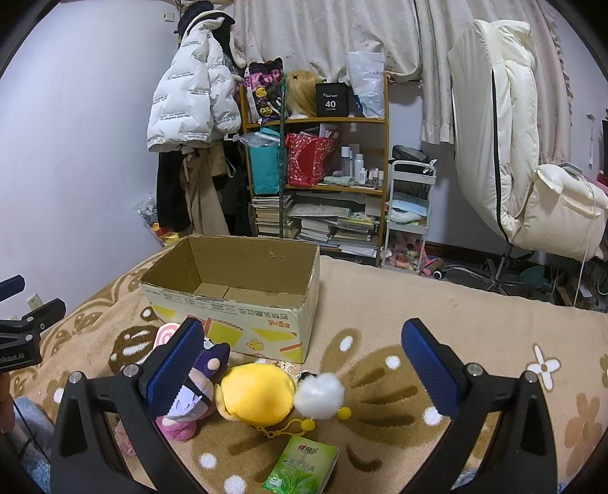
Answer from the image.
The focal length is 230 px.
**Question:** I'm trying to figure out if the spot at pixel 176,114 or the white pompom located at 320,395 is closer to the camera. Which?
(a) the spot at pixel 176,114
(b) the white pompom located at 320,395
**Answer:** (b)

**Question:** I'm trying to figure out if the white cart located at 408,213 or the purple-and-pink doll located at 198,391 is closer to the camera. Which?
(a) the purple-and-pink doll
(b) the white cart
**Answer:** (a)

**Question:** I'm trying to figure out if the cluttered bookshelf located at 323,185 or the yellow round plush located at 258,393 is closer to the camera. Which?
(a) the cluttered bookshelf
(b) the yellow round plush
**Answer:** (b)

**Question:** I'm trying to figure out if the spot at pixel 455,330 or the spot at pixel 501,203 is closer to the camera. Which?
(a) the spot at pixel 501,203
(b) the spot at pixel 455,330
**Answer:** (b)

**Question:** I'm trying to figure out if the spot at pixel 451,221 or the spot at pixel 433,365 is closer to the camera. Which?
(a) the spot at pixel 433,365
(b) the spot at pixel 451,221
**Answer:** (a)

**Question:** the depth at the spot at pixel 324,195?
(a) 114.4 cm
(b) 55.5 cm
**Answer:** (a)

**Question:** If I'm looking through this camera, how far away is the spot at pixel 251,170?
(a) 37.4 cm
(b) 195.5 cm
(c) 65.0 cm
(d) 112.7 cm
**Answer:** (d)

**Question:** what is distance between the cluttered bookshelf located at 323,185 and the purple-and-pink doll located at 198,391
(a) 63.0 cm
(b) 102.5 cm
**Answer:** (b)

